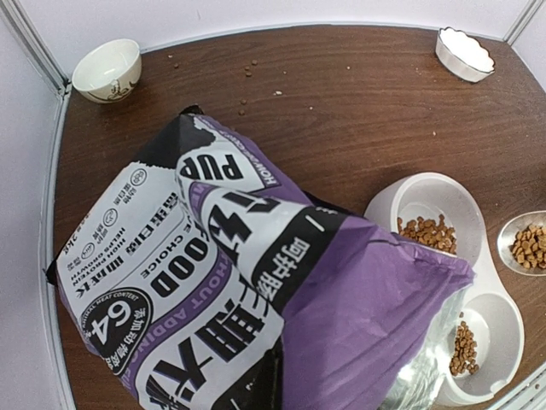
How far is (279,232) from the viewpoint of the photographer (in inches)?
3.82

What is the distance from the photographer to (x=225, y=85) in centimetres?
40.6

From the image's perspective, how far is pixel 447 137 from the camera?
0.398 m

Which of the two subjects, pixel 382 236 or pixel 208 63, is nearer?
pixel 382 236

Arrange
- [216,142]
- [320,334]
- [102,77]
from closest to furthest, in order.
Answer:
[320,334] → [216,142] → [102,77]

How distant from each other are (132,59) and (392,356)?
49.1cm

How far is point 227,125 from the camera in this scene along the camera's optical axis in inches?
14.96

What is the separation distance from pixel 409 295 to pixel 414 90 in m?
0.456

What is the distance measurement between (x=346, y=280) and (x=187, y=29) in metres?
0.553

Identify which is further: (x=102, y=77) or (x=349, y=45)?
(x=349, y=45)

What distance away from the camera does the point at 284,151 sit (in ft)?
1.212

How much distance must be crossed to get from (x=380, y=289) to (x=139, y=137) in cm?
39.0

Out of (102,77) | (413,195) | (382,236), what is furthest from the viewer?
(102,77)

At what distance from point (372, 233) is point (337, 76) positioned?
41.0 centimetres

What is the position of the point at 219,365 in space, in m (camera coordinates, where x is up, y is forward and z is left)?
(-0.071, 0.120, 0.028)

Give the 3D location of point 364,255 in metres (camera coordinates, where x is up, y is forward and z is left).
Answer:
(-0.013, 0.086, -0.026)

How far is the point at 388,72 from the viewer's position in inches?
17.33

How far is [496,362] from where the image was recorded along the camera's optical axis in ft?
0.856

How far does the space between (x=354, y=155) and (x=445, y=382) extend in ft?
0.987

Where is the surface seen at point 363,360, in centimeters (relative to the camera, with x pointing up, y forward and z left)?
(-4.0, 6.9, -2.3)

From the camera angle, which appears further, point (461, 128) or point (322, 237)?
point (461, 128)

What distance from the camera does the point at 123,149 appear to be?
0.361 meters

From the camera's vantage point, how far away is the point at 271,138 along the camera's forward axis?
0.375 meters
